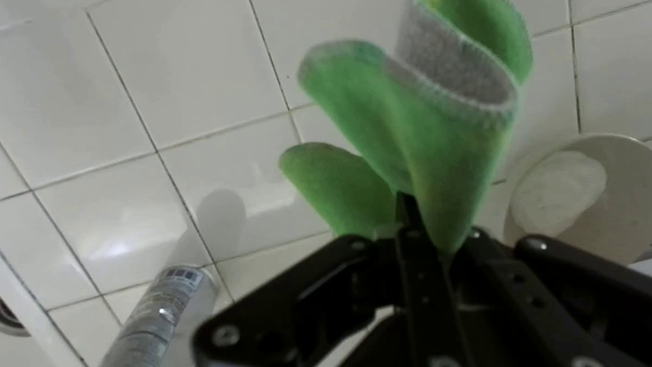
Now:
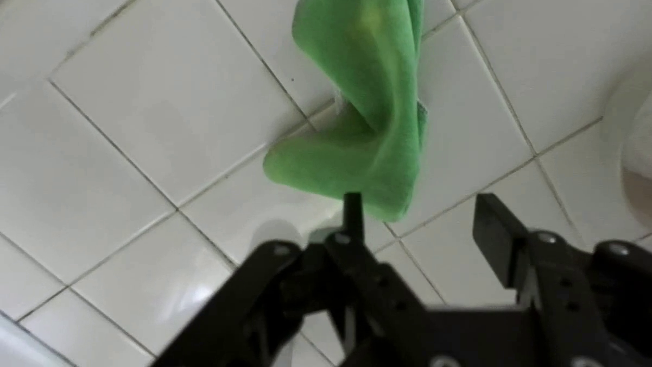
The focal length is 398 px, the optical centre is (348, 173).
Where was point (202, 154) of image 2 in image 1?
[194, 112]
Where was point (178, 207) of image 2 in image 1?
[158, 150]
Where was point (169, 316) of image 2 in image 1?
[114, 242]
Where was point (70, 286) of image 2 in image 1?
[34, 191]
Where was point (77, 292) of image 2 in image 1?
[38, 198]
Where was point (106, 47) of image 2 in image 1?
[145, 1]
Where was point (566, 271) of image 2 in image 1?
on the gripper
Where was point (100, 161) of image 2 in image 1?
[104, 91]
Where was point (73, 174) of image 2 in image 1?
[75, 94]
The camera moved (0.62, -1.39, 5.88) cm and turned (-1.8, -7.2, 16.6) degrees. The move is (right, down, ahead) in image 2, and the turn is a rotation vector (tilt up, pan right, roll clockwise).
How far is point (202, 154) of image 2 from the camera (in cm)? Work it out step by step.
Match in image 1: (194, 112)
Lens distortion: small
With the camera's turn undone = (194, 112) rotated by (1.8, 7.2, -16.6) degrees = (236, 140)
Parallax in x = 236 - 202 = 34 px
Pixels from centre = 236 - 348 = -112 px
Depth = (focal length × move right - pixels from centre × move ahead) / parallax = (398 × 0.62 - (-112) × 5.88) / 34 = (246.76 - (-658.56)) / 34 = 905.32 / 34 = 26.6 cm
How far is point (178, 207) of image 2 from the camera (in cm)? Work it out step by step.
Match in image 1: (158, 150)
Lens distortion: small
With the camera's turn undone = (158, 150) rotated by (1.8, 7.2, -16.6) degrees = (215, 185)
Parallax in x = 215 - 178 = 37 px
Pixels from centre = 215 - 348 = -133 px
Depth = (focal length × move right - pixels from centre × move ahead) / parallax = (398 × 0.62 - (-133) × 5.88) / 37 = (246.76 - (-782.04)) / 37 = 1028.8 / 37 = 27.8 cm
